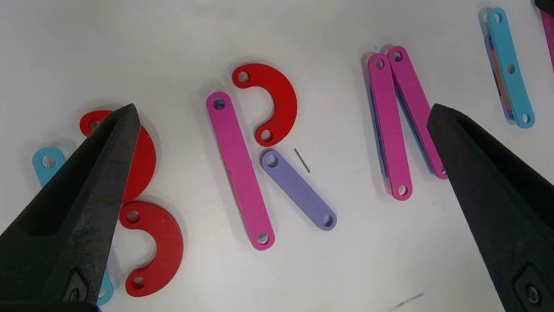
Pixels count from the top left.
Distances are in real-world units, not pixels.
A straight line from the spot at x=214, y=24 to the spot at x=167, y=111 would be 7.8 cm long.
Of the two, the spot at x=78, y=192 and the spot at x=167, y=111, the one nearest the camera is the spot at x=78, y=192.
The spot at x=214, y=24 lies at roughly 29.0 cm from the camera.
